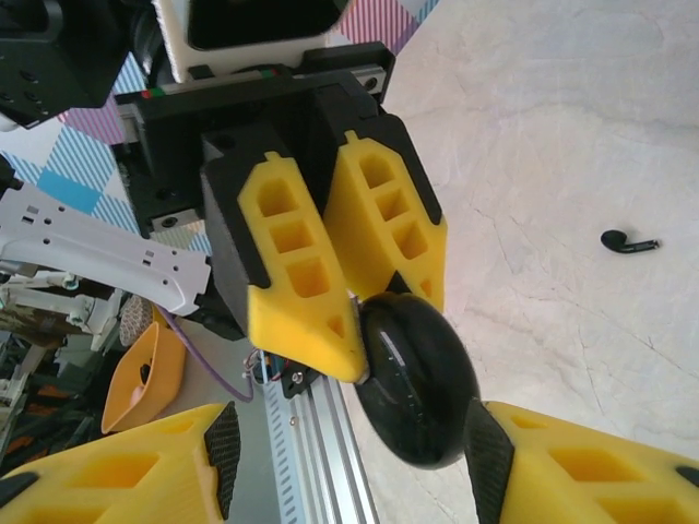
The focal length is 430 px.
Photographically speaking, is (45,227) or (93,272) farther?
(93,272)

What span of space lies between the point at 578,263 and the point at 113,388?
36.88 inches

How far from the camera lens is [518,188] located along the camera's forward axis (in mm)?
382

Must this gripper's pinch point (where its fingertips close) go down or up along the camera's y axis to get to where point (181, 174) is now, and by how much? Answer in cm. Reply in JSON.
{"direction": "up", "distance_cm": 6.3}

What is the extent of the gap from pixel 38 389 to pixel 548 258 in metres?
3.987

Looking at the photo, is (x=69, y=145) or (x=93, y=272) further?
(x=69, y=145)

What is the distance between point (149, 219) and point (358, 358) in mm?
90

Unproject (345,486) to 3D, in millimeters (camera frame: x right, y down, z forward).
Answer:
(1, 210, 401)

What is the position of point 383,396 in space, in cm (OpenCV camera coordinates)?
(1.0, 3.4, 11.1)

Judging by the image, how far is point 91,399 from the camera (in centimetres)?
330.7

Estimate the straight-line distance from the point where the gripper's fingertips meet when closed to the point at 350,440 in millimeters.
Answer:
357

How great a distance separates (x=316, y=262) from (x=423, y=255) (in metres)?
0.033

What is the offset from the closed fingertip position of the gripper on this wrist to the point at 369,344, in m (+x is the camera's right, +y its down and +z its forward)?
(0.005, -0.014, 0.018)

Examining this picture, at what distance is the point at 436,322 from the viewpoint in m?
0.104

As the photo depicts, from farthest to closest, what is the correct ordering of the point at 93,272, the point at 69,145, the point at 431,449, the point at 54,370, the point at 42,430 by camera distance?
the point at 54,370 > the point at 42,430 > the point at 69,145 > the point at 93,272 > the point at 431,449

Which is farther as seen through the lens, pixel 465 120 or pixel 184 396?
pixel 184 396

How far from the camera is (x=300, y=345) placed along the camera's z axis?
0.117 meters

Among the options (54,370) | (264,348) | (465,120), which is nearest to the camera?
(264,348)

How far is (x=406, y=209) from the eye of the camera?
0.428 ft

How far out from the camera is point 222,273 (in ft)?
0.433

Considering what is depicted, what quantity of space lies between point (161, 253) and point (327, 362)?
15.96 inches

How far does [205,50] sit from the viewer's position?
4.88 inches

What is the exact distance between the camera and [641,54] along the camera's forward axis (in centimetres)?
33.7

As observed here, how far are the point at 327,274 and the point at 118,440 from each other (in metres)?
0.061

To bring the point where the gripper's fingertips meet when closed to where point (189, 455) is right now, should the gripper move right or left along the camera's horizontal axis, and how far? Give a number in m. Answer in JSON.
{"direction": "left", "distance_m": 0.026}

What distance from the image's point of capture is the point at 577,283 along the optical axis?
0.310 m

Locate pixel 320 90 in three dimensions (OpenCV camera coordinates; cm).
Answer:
(-0.7, -5.4, 13.3)
